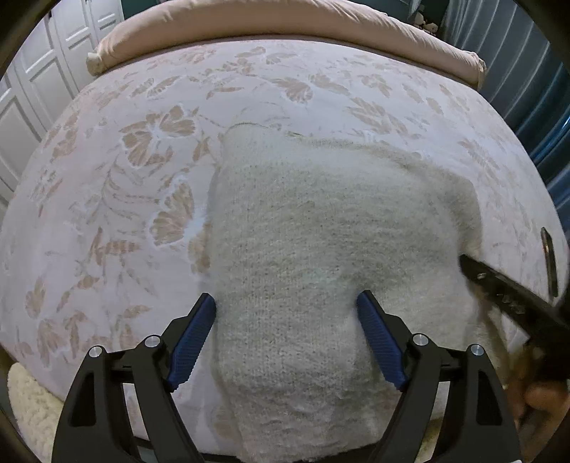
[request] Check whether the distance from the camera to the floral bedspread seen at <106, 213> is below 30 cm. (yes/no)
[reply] Yes
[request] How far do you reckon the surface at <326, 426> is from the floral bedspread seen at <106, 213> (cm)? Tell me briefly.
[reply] Roughly 28.6 cm in a straight line.
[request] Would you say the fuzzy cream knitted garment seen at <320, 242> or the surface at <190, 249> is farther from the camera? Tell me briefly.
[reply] The surface at <190, 249>, it's more distant.
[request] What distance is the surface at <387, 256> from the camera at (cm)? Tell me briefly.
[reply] The depth is 12.0 cm.
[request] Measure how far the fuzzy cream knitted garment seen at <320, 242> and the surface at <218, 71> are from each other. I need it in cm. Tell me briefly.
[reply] I get 43.8 cm.
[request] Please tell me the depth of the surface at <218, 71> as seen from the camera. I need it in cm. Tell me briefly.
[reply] About 33.6 cm from the camera.
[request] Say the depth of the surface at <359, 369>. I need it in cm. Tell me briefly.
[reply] I'd say 9.3 cm.
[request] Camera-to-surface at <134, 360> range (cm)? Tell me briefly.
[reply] Roughly 5.5 cm from the viewpoint.
